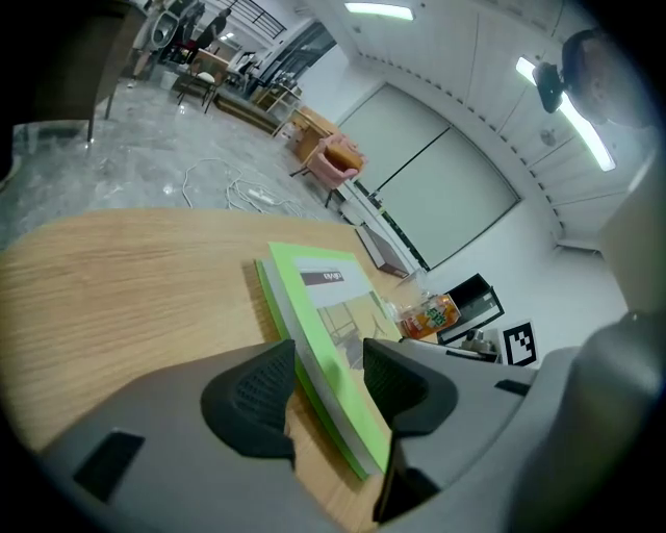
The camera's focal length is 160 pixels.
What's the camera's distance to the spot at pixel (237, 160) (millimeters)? About 1179 millimeters.
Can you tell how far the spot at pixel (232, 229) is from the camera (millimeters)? About 159 millimeters.
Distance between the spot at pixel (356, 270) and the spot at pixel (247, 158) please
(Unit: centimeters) About 178.4 centimeters.
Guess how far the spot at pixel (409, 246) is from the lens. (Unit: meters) About 2.778 meters.
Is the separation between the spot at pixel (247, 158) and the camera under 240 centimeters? Yes.
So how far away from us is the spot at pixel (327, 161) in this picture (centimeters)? About 178.3 centimeters.
